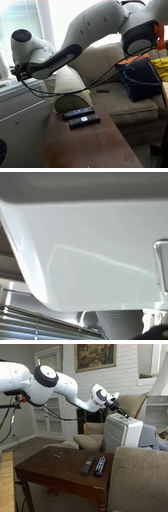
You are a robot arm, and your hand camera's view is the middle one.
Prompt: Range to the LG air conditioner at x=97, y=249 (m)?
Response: About 0.181 metres

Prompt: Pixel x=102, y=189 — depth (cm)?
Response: About 15.6 centimetres

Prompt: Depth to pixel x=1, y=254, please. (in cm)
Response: About 119.1 centimetres

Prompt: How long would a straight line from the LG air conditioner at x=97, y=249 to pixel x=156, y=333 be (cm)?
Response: About 7.3 centimetres

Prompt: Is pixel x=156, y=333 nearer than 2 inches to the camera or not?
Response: No

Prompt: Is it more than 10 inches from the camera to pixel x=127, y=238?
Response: No

